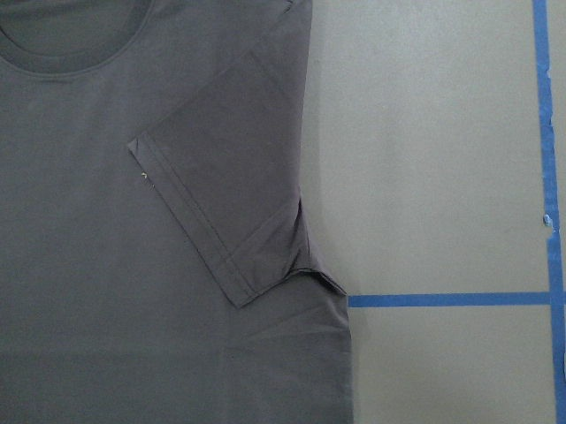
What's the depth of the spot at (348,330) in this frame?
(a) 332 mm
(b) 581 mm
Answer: a
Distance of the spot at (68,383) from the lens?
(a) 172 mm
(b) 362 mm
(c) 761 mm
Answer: b
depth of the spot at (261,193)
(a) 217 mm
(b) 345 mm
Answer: b
